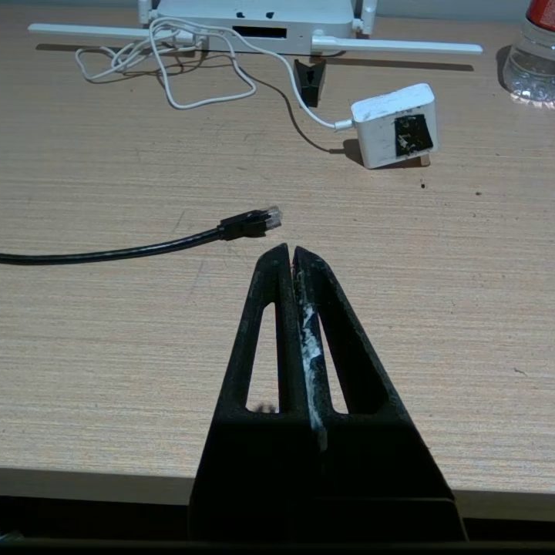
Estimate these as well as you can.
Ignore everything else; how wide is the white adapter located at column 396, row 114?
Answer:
5.4cm.
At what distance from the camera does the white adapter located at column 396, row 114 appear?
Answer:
35.4cm.
